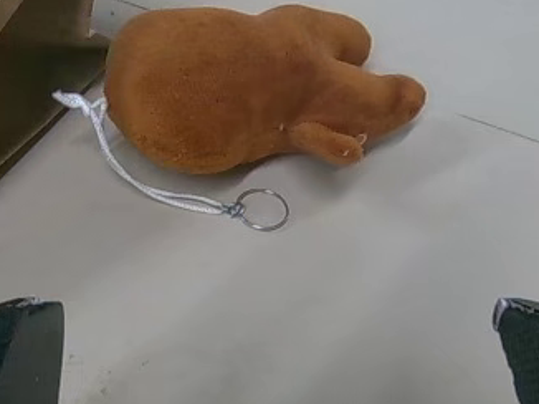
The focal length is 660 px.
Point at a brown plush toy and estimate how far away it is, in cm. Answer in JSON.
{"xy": [214, 88], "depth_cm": 20.5}
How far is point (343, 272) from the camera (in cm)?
19.4
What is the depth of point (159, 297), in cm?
19.0
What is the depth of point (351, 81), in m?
0.22
